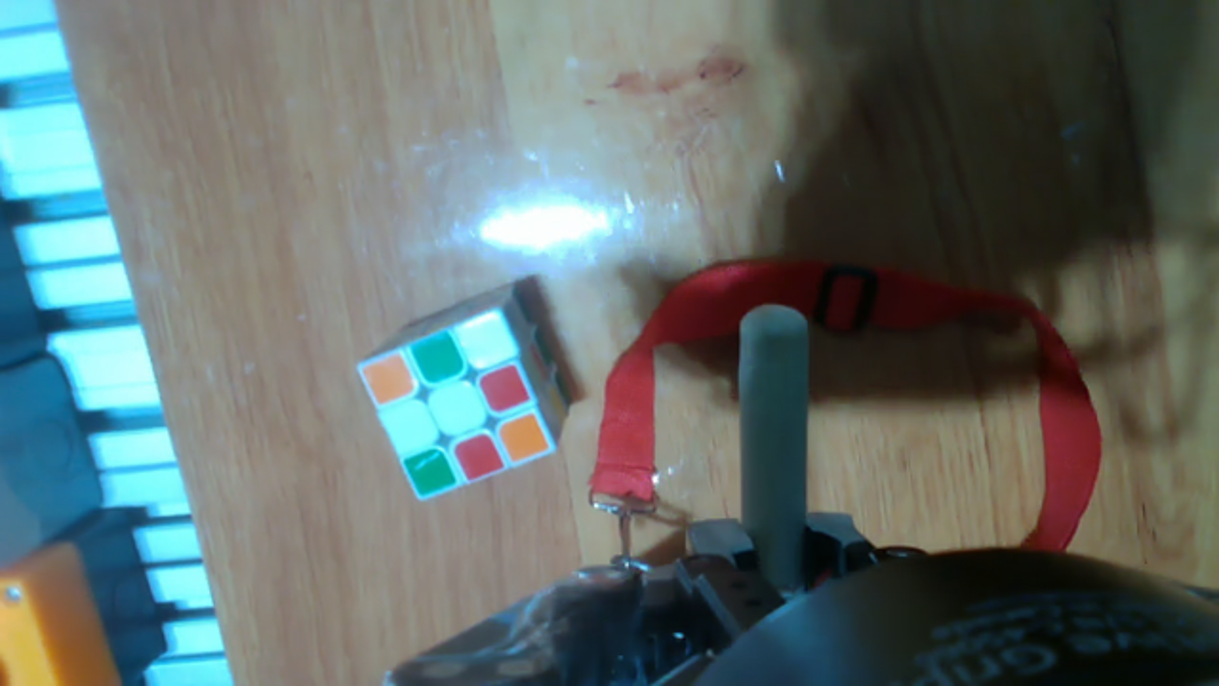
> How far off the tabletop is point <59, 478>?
around 1.6 cm
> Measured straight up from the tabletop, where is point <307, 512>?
around 0.0 cm
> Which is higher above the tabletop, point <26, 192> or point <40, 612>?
point <40, 612>
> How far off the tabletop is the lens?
around 34.2 cm
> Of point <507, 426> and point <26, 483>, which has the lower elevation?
point <26, 483>
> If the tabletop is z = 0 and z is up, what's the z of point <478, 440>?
around 5.6 cm
